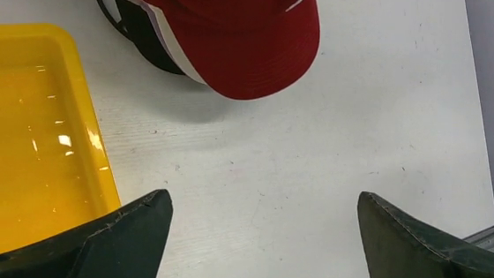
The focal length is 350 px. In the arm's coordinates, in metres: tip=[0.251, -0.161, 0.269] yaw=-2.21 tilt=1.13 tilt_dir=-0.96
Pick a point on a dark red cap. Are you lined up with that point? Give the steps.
Dark red cap: at (238, 6)
Spot straight below the gripper: (138, 205)
Gap right in the image ≈ 0.020 m
Gap up in the image ≈ 0.134 m
Image right, in the arm's axes = (cos(yaw), sin(yaw)) = (cos(-2.21), sin(-2.21)) = (-0.597, -0.803)
Image up, in the arm's axes = (-sin(yaw), cos(yaw)) = (0.803, -0.597)
Move = gap right × image right + gap up × image up = 0.020 × (-0.597, -0.803) + 0.134 × (0.803, -0.597) = (0.096, -0.096) m
New position = tip + move = (0.251, -0.161) + (0.096, -0.096) = (0.347, -0.257) m
Length of the move = √(0.096² + (-0.096)²) = 0.136 m
Lined up (within 0.02 m)? 0.136 ≥ 0.02, so no
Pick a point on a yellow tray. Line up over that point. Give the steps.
Yellow tray: at (57, 185)
Spot straight below the gripper: (138, 205)
Gap right in the image ≈ -0.075 m
Gap up in the image ≈ 0.018 m
Image right, in the arm's axes = (cos(yaw), sin(yaw)) = (cos(-2.21), sin(-2.21)) = (-0.597, -0.803)
Image up, in the arm's axes = (-sin(yaw), cos(yaw)) = (0.803, -0.597)
Move = gap right × image right + gap up × image up = -0.075 × (-0.597, -0.803) + 0.018 × (0.803, -0.597) = (0.059, 0.049) m
New position = tip + move = (0.251, -0.161) + (0.059, 0.049) = (0.310, -0.112) m
Length of the move = √(0.059² + 0.049²) = 0.077 m
Lined up to begin with (within 0.02 m)? 0.077 ≥ 0.02, so no
